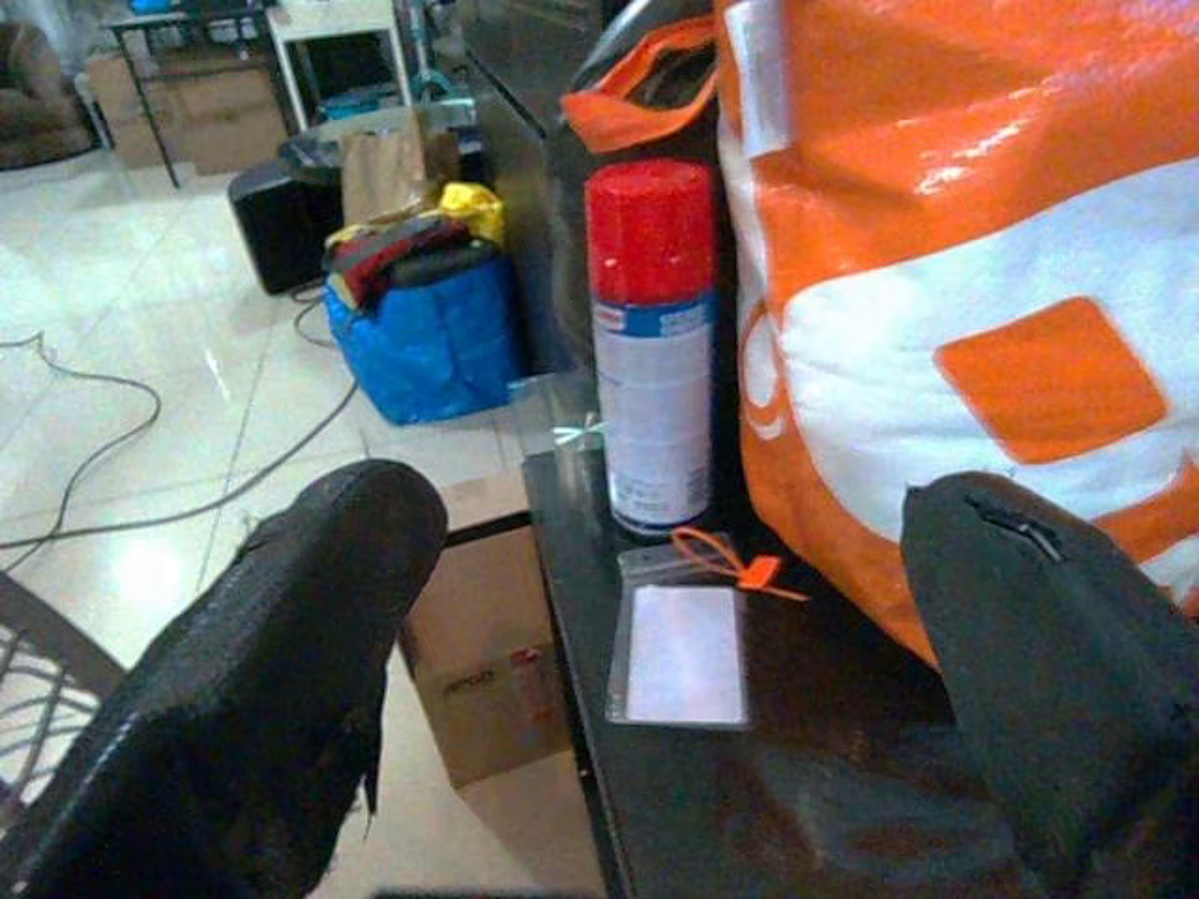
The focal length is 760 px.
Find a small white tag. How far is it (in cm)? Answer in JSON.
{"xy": [776, 122], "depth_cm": 26.4}
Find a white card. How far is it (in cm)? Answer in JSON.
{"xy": [684, 641], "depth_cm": 37.0}
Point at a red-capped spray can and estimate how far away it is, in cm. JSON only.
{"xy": [651, 238], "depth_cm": 34.0}
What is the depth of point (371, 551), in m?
0.083
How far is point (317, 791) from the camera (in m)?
0.069
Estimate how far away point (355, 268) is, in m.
1.428
